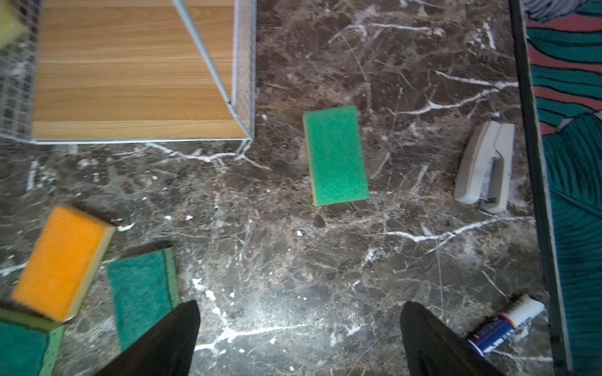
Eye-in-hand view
### What is the distance between the green sponge at (335, 154) and the yellow sponge at (74, 239), measured point to point? Tell me briefly.
That's roughly 34.5 centimetres.

### Is the breadth of the green sponge at (335, 154) smaller than 10 centimetres? Return a boolean.
True

### how long the green sponge at (335, 154) is? Tell me briefly.
11.6 centimetres.

### What's the range from the camera to the yellow sponge at (74, 239)? Tell me briefly.
26.4 centimetres.

